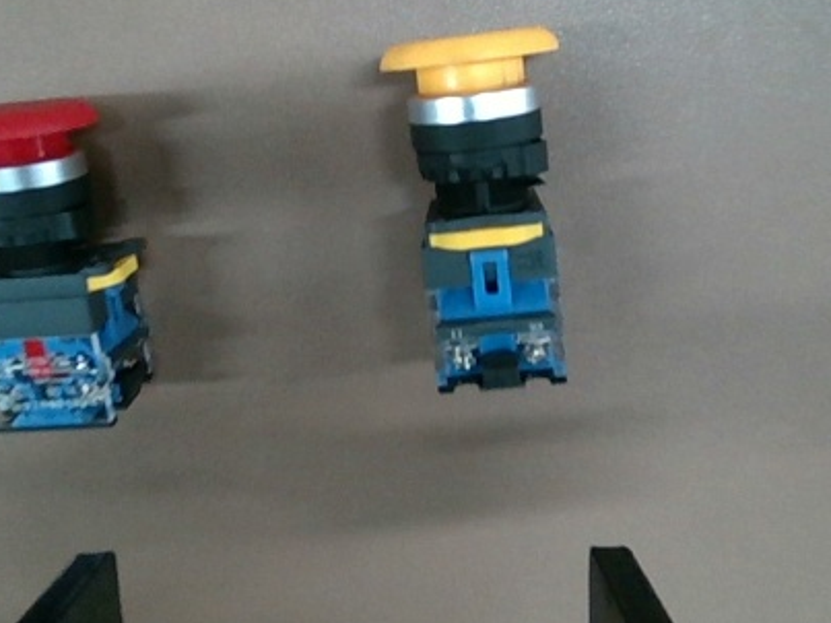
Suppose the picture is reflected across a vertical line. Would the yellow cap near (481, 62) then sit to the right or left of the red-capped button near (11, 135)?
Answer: left
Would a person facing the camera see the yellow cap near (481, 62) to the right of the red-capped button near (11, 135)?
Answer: no
